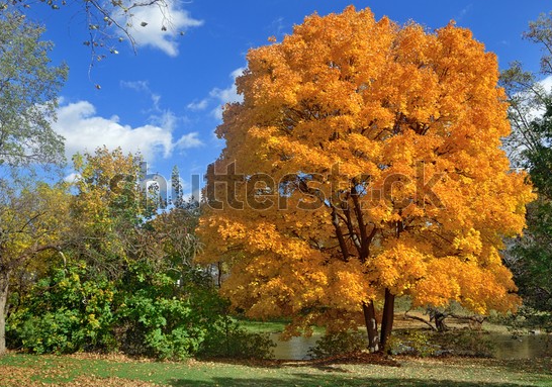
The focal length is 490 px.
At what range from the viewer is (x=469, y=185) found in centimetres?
1697

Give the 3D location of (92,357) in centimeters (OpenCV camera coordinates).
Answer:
(-660, 589, 1748)

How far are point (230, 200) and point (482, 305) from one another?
395 inches

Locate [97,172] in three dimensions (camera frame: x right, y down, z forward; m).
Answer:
(-9.23, -1.10, 25.18)

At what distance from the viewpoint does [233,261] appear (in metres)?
20.2

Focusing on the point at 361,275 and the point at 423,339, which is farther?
the point at 423,339

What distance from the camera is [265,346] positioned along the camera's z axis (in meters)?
20.5

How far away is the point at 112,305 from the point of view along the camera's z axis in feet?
61.8

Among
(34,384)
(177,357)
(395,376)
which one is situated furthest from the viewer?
(177,357)

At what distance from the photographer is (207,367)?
54.2 ft

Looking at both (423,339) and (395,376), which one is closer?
(395,376)

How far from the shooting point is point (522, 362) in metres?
18.3

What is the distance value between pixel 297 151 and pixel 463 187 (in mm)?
6030

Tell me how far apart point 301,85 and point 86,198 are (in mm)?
11804

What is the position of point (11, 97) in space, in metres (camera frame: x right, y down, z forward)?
(-9.04, -3.29, 16.67)

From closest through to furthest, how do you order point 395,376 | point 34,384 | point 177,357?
point 34,384 → point 395,376 → point 177,357

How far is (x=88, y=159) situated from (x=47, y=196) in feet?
13.9

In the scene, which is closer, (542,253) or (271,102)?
(542,253)

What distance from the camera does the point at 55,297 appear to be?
1834cm

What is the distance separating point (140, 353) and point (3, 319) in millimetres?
4905

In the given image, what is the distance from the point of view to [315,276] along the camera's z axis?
15.9 m

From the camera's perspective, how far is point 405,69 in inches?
664

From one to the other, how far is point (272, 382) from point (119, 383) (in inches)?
159
